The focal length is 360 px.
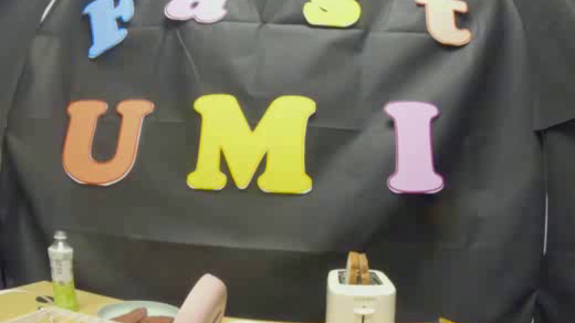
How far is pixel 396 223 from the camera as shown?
91.8 centimetres

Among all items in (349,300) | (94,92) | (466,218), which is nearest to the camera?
(349,300)

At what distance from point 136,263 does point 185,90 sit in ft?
1.926

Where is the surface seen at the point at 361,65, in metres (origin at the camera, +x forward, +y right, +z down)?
(1.036, 0.214, -0.338)

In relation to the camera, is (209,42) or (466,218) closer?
(466,218)

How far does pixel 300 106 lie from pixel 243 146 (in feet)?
0.669

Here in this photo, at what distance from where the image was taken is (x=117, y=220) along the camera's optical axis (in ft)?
3.065

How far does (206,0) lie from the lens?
3.554 ft

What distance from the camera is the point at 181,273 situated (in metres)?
0.897

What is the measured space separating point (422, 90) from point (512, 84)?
1.011 ft

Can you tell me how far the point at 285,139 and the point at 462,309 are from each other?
2.473 ft

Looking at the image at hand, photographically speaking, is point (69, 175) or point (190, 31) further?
point (190, 31)

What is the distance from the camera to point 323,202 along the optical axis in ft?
3.079

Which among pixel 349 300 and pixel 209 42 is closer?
pixel 349 300

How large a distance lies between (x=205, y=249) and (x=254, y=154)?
1.063 feet

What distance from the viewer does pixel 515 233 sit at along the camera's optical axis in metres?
0.850

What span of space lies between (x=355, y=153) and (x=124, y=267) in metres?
0.757

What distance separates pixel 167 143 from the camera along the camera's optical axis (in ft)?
3.246

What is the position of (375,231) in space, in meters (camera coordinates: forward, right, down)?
(0.914, 0.232, 0.215)

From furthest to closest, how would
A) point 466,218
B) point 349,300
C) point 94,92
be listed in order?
point 94,92
point 466,218
point 349,300

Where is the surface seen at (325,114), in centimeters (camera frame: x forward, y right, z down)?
(100.1, 10.5, -15.3)

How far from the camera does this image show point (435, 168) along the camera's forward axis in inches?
37.12

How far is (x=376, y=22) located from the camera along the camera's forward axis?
1.069 m
